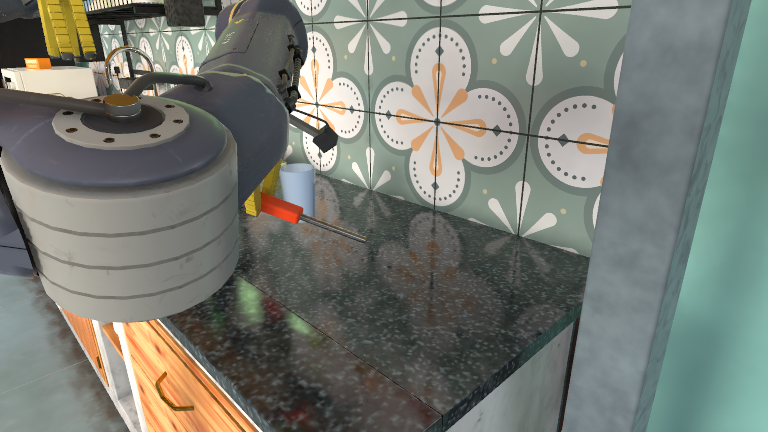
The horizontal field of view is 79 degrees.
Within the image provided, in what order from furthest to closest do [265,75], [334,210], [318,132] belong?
1. [334,210]
2. [318,132]
3. [265,75]

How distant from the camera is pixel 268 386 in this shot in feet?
1.984

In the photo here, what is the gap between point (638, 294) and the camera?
22.05 inches

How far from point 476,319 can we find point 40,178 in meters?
0.648

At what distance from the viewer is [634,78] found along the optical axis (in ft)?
1.657

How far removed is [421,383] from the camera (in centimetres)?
60.8

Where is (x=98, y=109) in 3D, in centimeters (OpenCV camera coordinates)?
(-13.5, -5.0, 22.1)

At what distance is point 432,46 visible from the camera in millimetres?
1109

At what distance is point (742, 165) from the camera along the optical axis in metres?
0.740

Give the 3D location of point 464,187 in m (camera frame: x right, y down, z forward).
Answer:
(0.198, -0.070, 1.145)

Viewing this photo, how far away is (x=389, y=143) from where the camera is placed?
1298 mm

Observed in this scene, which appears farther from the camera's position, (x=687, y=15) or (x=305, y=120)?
(x=305, y=120)

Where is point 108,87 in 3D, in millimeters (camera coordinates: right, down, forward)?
(-1834, -856, 3104)

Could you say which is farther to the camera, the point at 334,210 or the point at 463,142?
the point at 334,210

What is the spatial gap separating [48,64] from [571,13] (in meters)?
3.069

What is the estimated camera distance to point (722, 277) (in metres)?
0.799

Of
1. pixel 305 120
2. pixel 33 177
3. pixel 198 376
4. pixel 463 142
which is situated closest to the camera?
pixel 33 177

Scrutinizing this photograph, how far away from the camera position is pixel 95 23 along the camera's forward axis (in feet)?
7.792

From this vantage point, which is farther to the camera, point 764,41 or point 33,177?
point 764,41

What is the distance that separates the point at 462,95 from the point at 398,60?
0.221m

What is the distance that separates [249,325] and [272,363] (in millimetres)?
109

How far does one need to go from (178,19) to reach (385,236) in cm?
106.0

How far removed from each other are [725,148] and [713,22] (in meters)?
0.394
